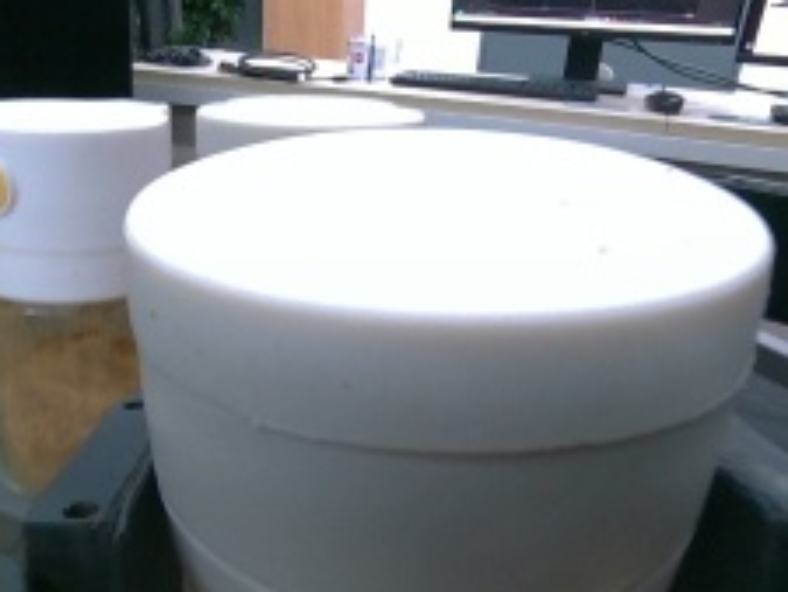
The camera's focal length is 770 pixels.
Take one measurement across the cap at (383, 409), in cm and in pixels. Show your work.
Actual span ≈ 4.9 cm
Edges: (148, 409), (726, 409)
Span in pixels = 726 - 148 = 578 px
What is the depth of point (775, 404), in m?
1.149
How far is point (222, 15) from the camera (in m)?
3.598
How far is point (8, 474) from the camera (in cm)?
24.7
